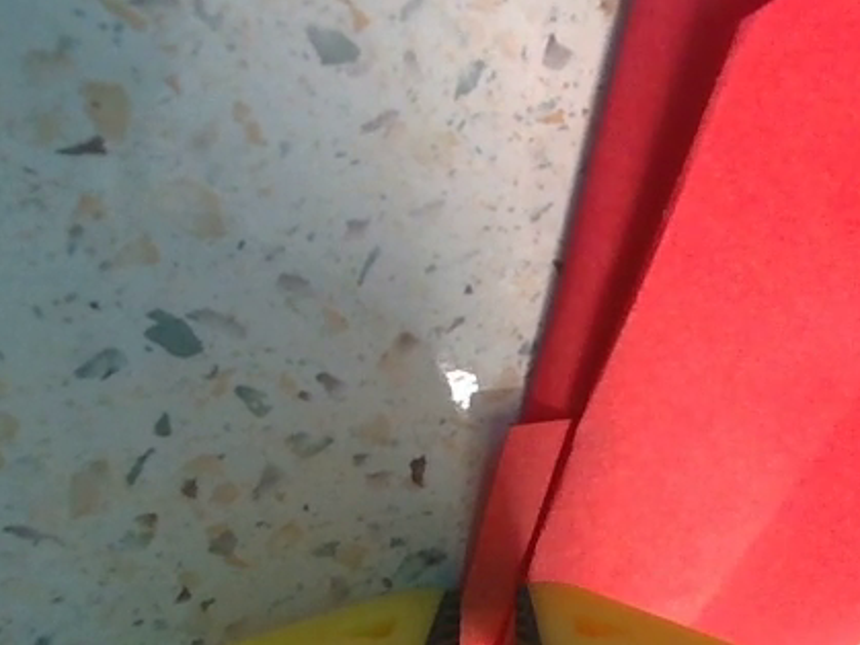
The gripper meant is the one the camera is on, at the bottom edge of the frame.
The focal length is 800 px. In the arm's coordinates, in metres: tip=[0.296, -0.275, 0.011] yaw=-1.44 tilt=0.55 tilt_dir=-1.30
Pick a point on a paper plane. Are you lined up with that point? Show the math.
Paper plane: at (842, 243)
Going straight down, the gripper lands at: (480, 614)
Gap right in the picture ≈ 0.051 m
Gap up in the picture ≈ 0.038 m
Picture right, in the arm's axes = (cos(yaw), sin(yaw)) = (cos(-1.44), sin(-1.44)) = (0.130, -0.991)
Picture up, in the arm's axes = (-sin(yaw), cos(yaw)) = (0.991, 0.130)
Move = gap right × picture right + gap up × picture up = 0.051 × (0.130, -0.991) + 0.038 × (0.991, 0.130) = (0.044, -0.046) m
Target = tip + move = (0.296, -0.275) + (0.044, -0.046) = (0.340, -0.321) m
Length of the move = √(0.044² + (-0.046)²) = 0.064 m
Lined up (within 0.02 m)? 0.064 ≥ 0.02, so no
